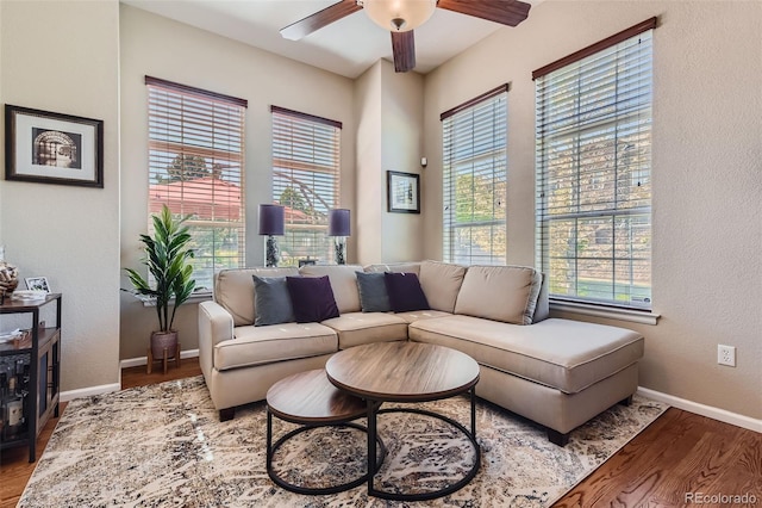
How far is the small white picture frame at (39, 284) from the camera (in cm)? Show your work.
Endpoints: (25, 284), (49, 284)
True size ≈ 15.6 cm
Size in pixels = 49 - 25 = 24 px
Focal length ≈ 360 px
Distance = focal length × true size / size in pixels = 360 × 15.6 / 24 = 234.0 cm
